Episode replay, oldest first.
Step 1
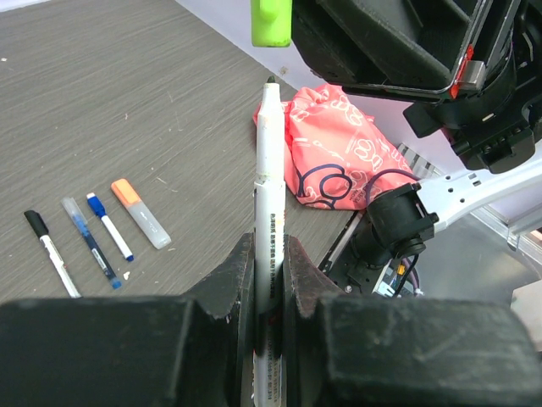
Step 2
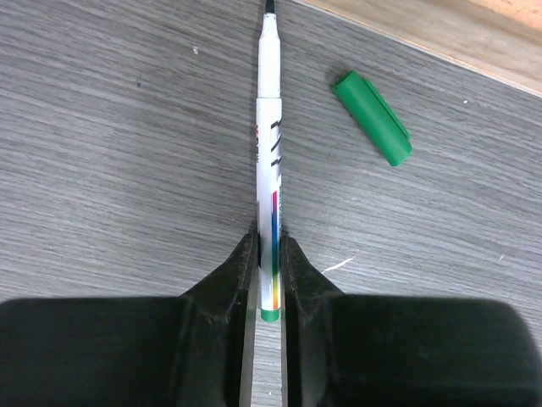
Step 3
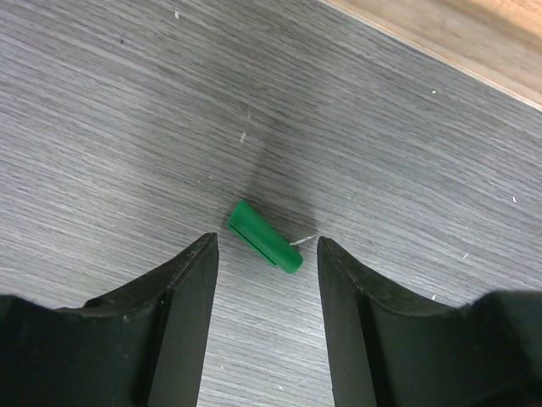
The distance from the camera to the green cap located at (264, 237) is 15.3 centimetres.
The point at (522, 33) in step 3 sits 10.0 centimetres from the camera.
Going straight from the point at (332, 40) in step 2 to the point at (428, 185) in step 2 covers 7.8 centimetres.
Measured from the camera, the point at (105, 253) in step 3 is 16.0 centimetres away.
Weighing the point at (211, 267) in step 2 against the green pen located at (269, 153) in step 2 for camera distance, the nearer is the green pen located at (269, 153) in step 2.
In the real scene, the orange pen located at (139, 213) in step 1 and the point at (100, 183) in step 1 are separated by 7.8 centimetres, point to point.
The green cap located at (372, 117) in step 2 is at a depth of 13.2 centimetres.
